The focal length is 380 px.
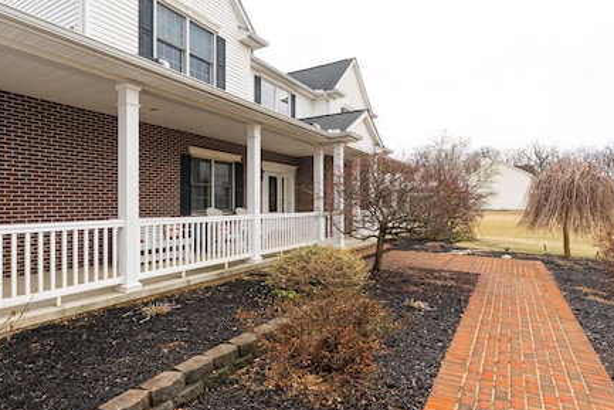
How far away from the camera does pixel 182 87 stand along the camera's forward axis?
5.46 m

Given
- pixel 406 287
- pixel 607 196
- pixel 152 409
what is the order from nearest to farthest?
pixel 152 409, pixel 406 287, pixel 607 196

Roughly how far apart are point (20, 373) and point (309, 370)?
8.15 ft

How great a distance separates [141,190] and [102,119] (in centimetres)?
165

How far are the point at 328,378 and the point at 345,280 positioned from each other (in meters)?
2.48

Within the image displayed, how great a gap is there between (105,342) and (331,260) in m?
3.40

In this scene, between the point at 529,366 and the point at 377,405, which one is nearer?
the point at 377,405

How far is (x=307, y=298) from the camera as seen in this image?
5.29m

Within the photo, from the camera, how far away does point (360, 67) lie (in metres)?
19.3

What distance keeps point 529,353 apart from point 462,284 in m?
3.42

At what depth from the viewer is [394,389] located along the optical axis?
330 cm

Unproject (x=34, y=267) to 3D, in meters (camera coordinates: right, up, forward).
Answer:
(-4.64, -1.06, 5.88)

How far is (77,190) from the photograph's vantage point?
262 inches

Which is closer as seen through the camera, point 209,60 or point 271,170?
point 209,60

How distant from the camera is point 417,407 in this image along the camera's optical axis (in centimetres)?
304

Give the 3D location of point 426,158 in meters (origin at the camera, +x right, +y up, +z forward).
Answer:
(2.56, 1.04, 8.65)

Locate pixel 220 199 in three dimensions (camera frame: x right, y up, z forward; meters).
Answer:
(-2.48, 0.16, 10.29)

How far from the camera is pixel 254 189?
750cm

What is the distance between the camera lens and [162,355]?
3405 mm

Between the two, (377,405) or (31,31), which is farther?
(31,31)

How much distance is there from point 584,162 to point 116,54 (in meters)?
12.8

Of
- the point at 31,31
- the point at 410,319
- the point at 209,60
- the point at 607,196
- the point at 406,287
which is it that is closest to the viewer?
the point at 31,31

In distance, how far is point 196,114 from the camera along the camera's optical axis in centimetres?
697
